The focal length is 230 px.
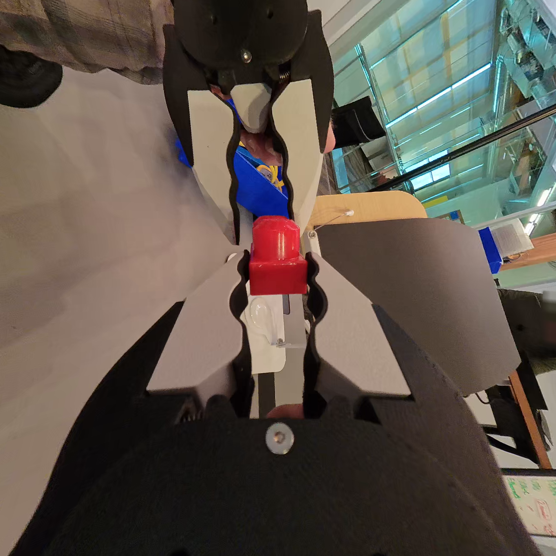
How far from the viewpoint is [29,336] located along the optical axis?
0.724 feet

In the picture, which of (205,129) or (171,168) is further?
(171,168)

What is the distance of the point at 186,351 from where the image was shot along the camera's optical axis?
7.3cm

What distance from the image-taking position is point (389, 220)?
396mm

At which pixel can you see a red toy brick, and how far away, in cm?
(278, 270), 12.4 cm

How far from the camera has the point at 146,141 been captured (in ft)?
1.230

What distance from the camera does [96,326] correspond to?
26.2 cm

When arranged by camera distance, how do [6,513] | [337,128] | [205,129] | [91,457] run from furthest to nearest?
[337,128], [6,513], [205,129], [91,457]

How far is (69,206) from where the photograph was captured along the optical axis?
271mm

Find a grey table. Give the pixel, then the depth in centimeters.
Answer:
(75, 210), 27.4 centimeters

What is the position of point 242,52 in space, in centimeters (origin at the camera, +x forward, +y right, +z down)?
(13.0, -2.0, -12.6)

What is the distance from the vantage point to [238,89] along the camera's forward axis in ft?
0.499

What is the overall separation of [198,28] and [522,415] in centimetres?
165.5

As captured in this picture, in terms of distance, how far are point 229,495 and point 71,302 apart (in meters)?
0.298

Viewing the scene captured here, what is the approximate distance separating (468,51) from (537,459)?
6.238 metres

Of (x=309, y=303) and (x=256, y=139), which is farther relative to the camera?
(x=256, y=139)

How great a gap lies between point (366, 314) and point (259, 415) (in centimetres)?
40.5

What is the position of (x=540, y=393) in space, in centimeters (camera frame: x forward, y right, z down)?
(104.4, 117.6, 51.9)

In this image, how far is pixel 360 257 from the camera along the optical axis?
373 millimetres
